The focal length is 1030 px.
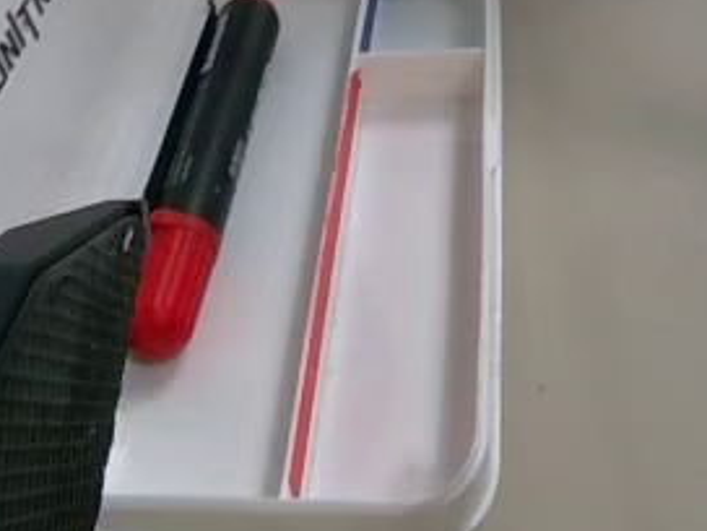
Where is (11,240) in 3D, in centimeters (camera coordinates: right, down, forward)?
(-2.8, -0.2, 8.5)

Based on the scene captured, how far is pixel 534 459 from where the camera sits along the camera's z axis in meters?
0.216

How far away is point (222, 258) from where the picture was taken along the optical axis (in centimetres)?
25.8

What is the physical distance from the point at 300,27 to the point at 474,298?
117mm

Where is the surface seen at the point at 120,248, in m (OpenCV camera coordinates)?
(-0.022, -0.002, 0.098)

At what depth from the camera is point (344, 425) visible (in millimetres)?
221

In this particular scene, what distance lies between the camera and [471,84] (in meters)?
0.281

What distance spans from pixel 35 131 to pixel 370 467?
0.108m

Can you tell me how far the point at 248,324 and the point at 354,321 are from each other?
0.025m

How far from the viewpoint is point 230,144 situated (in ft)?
0.871

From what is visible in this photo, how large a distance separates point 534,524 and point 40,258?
150 millimetres

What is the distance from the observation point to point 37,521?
0.246 ft

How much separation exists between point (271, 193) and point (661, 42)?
0.403ft

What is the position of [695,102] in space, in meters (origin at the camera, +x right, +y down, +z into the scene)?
(0.094, -0.045, 0.275)

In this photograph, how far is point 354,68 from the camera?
0.281m

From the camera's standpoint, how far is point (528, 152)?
0.270 m

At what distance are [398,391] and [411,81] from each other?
98 millimetres

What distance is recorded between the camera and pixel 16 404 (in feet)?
0.235
